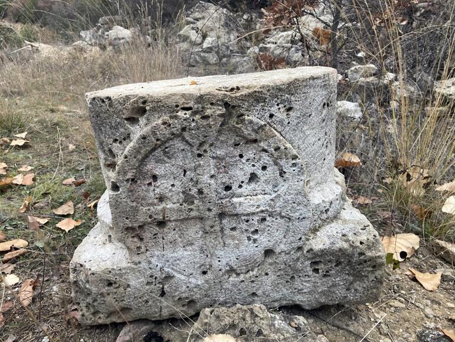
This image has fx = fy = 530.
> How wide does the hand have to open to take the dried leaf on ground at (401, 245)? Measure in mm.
65
